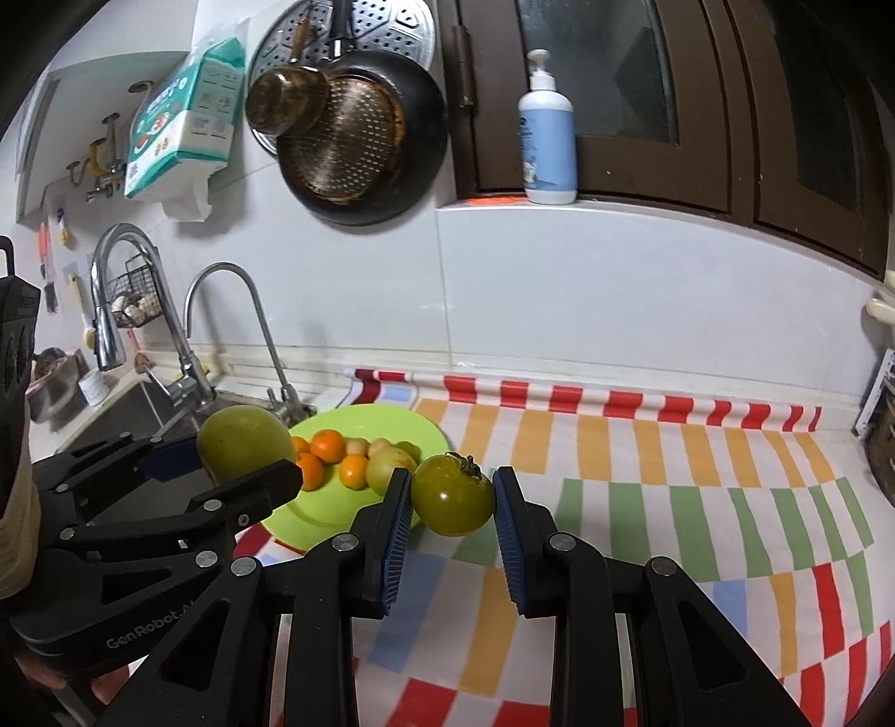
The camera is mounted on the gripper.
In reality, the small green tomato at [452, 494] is 0.025 m wide.
